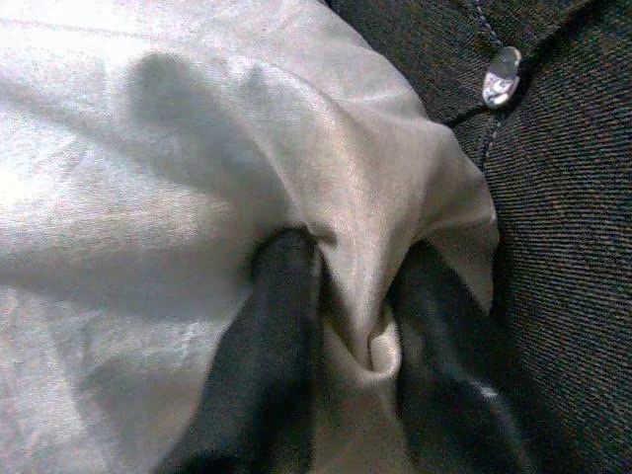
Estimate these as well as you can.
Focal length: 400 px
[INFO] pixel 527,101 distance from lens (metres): 0.110
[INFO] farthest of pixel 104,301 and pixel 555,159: pixel 555,159
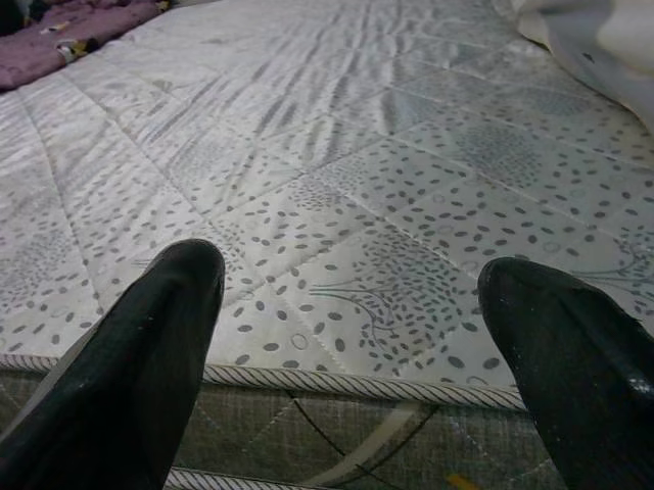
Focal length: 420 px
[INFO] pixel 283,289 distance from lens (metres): 0.267
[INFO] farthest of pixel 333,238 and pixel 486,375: pixel 333,238
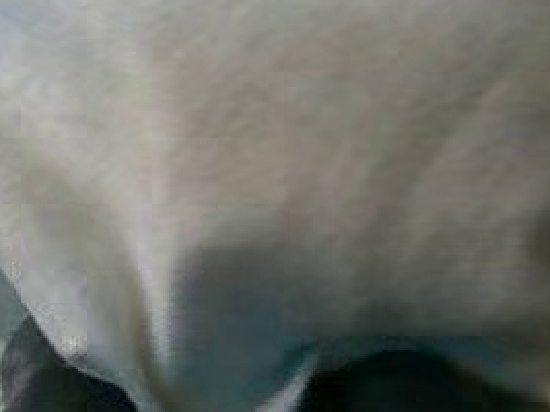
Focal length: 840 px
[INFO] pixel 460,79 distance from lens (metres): 0.065
